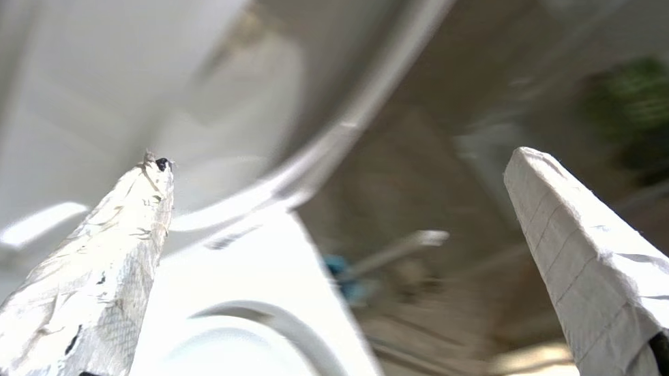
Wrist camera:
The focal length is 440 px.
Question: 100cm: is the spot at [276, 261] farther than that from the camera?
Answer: no

